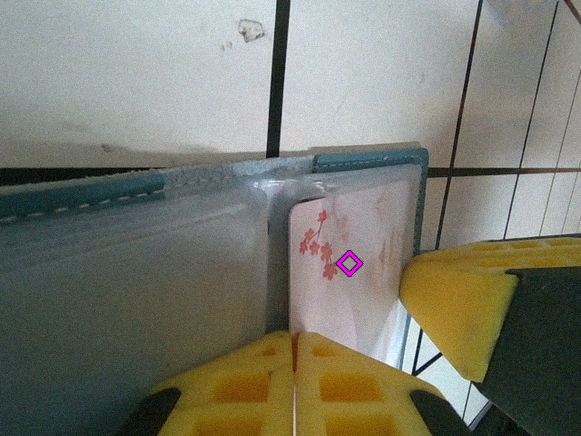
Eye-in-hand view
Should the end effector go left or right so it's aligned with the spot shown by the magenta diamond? Right.
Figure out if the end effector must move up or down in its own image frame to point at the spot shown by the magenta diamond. Up.
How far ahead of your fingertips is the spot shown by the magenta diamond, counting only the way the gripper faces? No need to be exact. 2cm.
